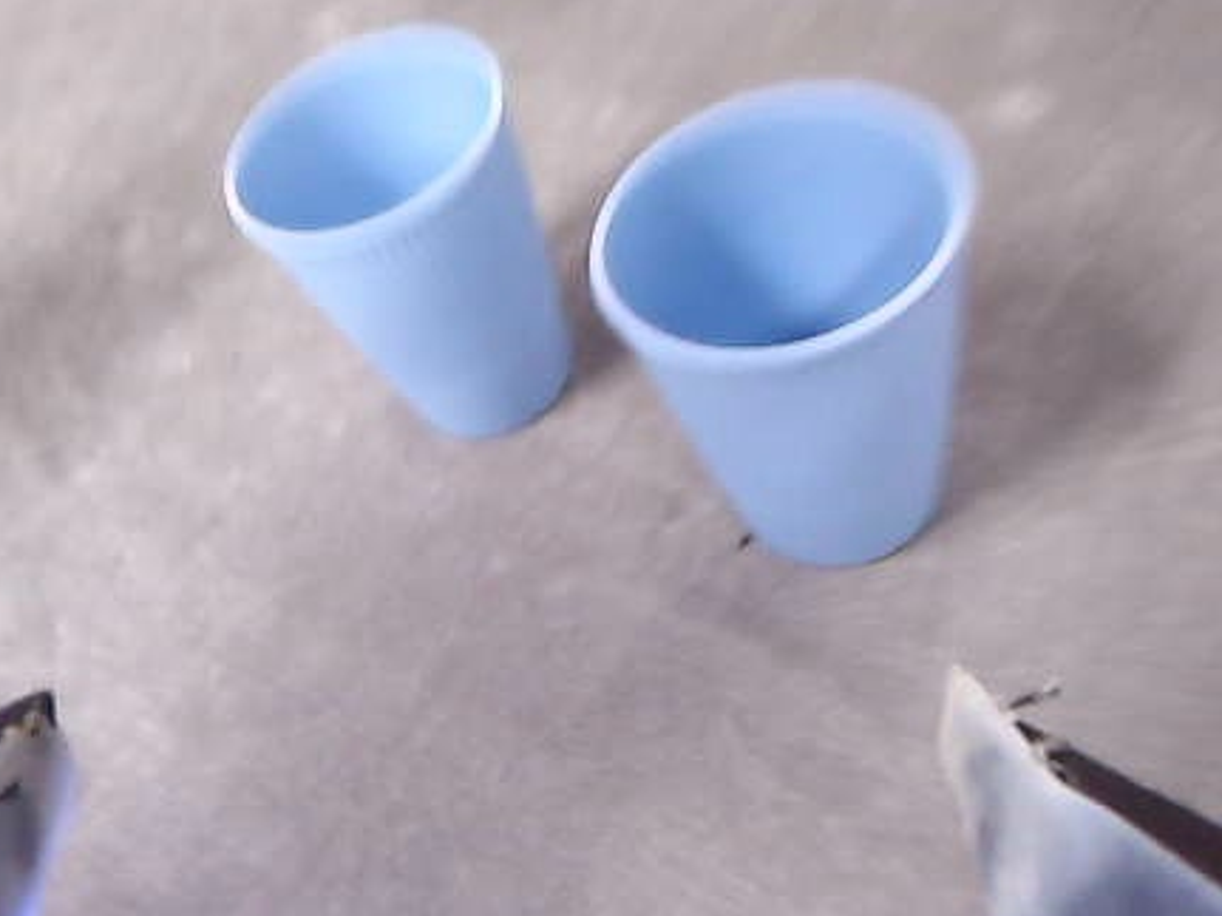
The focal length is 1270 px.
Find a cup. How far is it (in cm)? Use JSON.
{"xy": [778, 245], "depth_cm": 32.8}
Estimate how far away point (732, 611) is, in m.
0.347
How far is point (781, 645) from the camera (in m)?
0.337
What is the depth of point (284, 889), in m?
0.345
